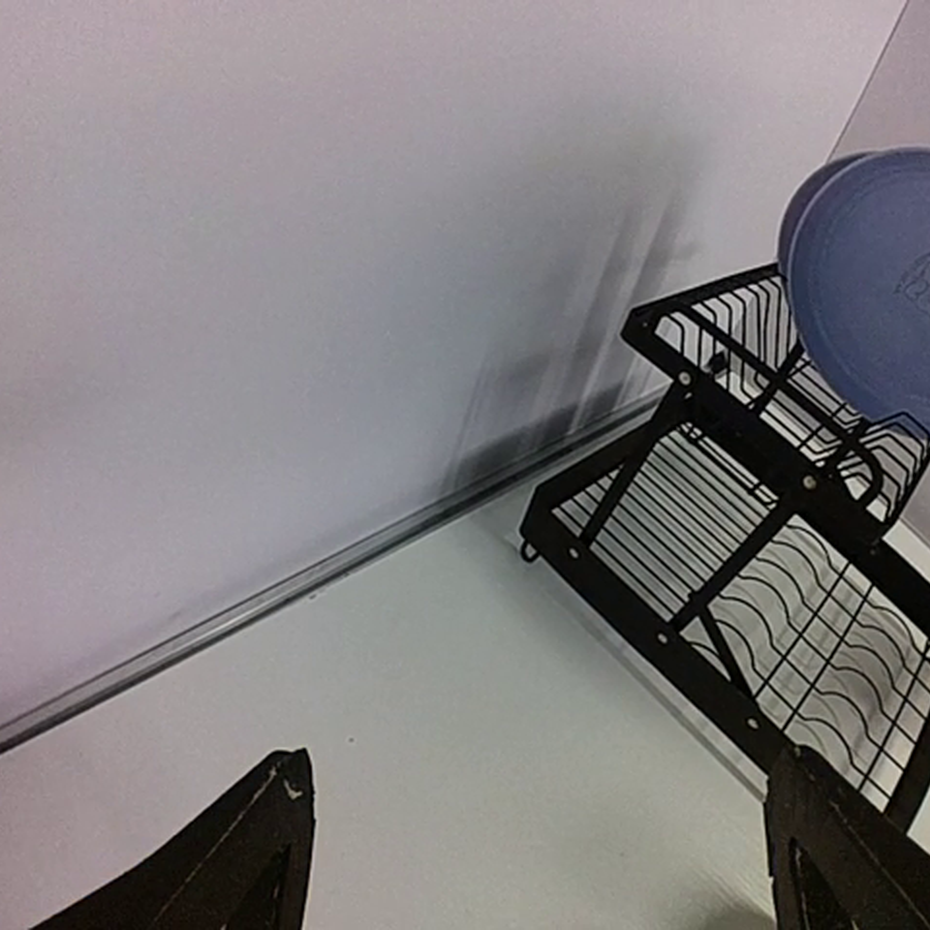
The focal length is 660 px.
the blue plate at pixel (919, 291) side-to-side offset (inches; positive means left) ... -9.9
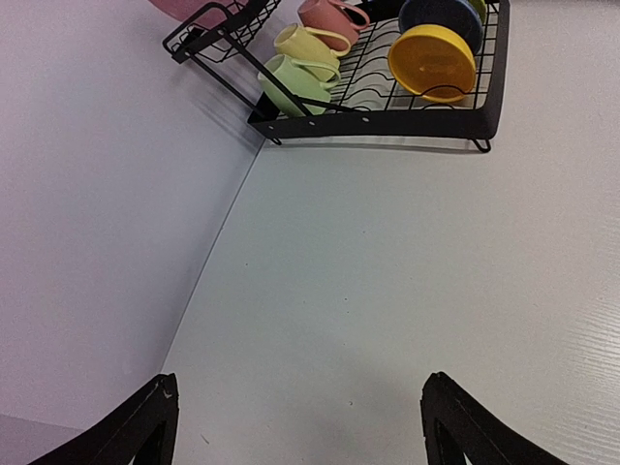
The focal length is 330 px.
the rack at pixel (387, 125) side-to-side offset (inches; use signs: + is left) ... -4.0
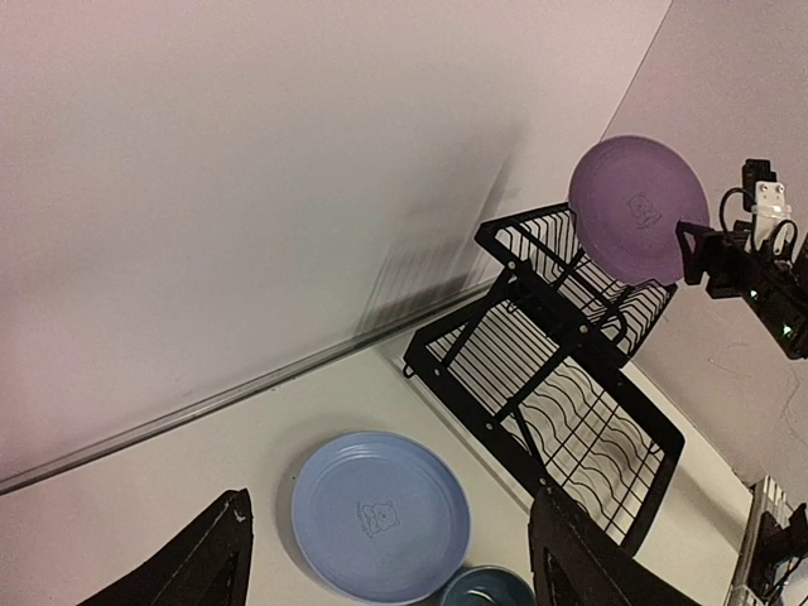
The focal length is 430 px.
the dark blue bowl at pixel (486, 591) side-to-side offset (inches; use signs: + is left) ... -4.0
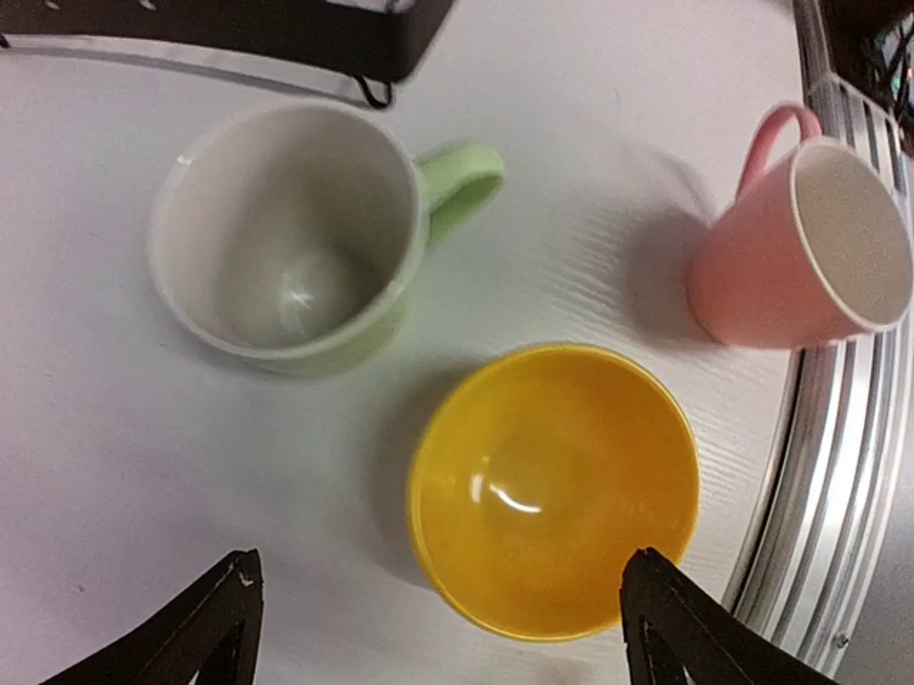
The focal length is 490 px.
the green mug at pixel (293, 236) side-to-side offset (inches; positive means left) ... 2.6
